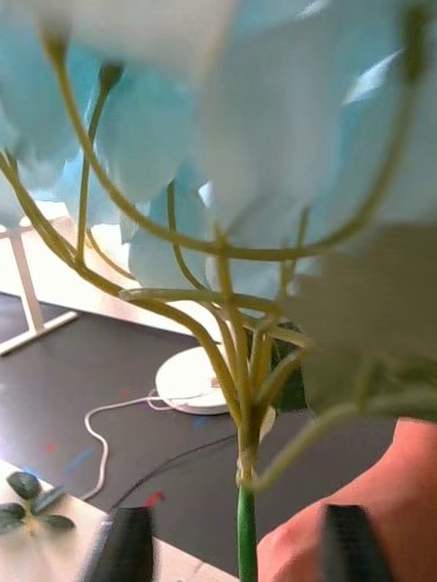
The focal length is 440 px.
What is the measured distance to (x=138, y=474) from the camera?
1.592 meters

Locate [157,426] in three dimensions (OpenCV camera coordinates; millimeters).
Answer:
(-259, 580, 1846)

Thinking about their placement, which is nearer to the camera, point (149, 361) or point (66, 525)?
point (66, 525)

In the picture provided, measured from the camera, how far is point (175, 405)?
1941 mm

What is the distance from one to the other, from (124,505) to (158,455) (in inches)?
9.77

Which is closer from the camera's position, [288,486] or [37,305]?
[288,486]

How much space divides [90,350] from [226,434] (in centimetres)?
112.3

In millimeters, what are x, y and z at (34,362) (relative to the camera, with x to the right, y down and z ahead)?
(-1040, 406, 2467)

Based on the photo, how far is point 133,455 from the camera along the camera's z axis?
1690mm

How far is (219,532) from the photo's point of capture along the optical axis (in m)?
1.335

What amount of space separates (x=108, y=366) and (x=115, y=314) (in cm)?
62.3

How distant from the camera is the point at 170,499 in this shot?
147.2 cm

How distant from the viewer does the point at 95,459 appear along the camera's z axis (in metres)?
1.680

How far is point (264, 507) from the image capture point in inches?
55.40

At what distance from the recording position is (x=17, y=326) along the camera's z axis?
294.4 centimetres

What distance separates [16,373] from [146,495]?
124.2cm

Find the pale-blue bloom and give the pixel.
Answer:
(243,114)

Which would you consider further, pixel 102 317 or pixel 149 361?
pixel 102 317
